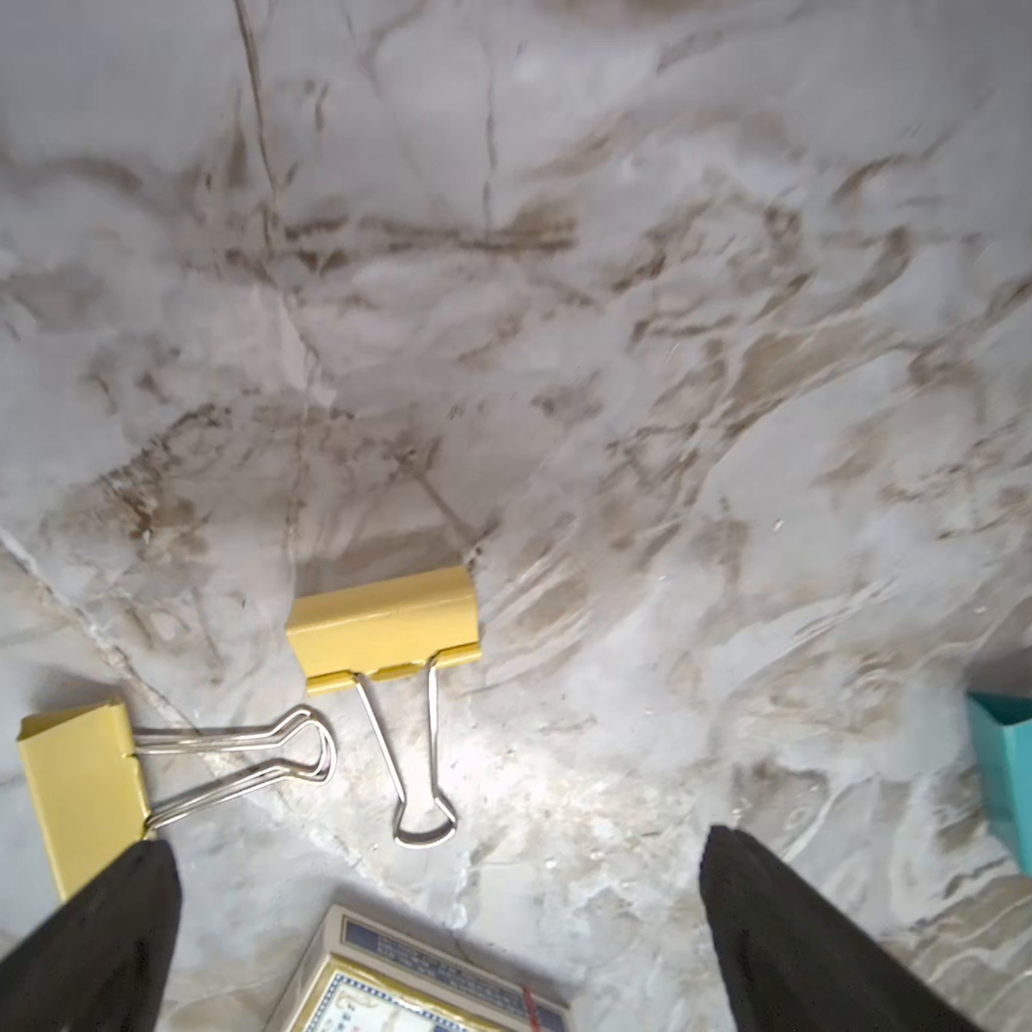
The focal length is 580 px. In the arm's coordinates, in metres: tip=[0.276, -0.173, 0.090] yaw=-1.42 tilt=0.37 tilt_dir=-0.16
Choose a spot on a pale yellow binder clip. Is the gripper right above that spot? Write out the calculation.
Pale yellow binder clip: at (390, 629)
Where the gripper would land: (408, 683)
Error right in the picture ≈ -0.005 m
Error up in the picture ≈ 0.019 m
Picture right, in the arm's axes = (cos(yaw), sin(yaw)) = (cos(-1.42), sin(-1.42)) = (0.150, -0.989)
Picture up, in the arm's axes = (-sin(yaw), cos(yaw)) = (0.989, 0.150)
Move = error right * picture right + error up * picture up = -0.005 * (0.150, -0.989) + 0.019 * (0.989, 0.150) = (0.018, 0.008) m
New position = tip + move = (0.276, -0.173) + (0.018, 0.008) = (0.294, -0.165) m
Distance to move = sqrt(0.018^2 + 0.008^2) = 0.01970 m
Lined up (within 0.02 m)? 0.01970 < 0.02, so yes
